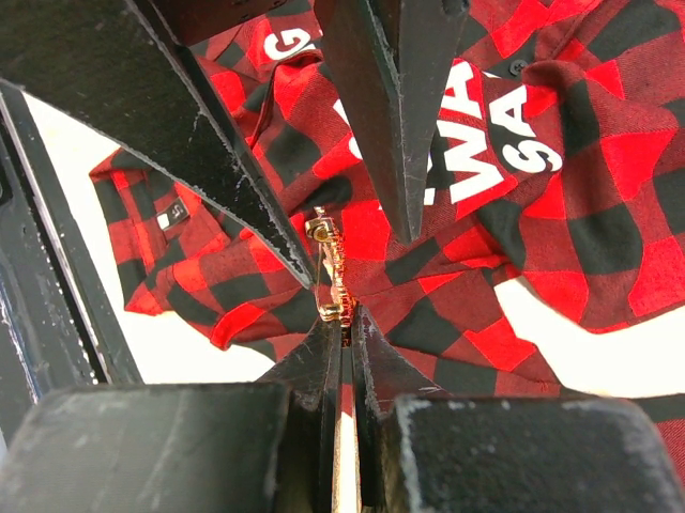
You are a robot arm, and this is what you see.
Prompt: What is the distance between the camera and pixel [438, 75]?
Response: 8.8 cm

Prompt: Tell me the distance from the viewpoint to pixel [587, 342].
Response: 26.2 cm

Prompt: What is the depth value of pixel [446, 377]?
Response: 27.4 cm

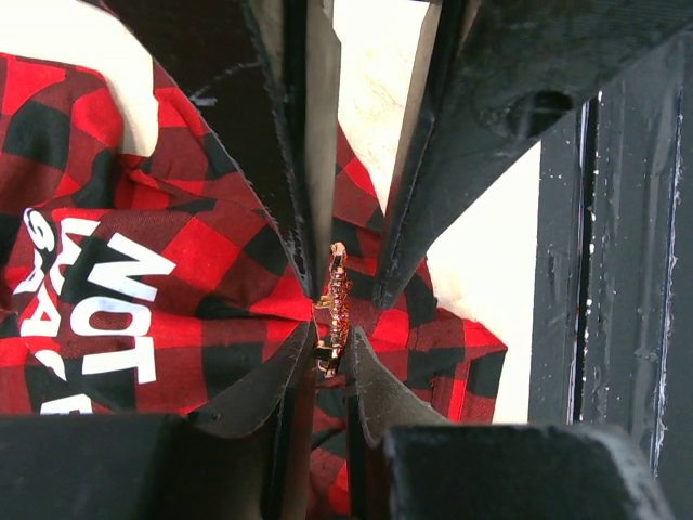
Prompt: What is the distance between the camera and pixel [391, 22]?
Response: 30.2 cm

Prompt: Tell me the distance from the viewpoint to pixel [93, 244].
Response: 22.6 cm

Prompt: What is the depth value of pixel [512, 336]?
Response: 32.6 cm

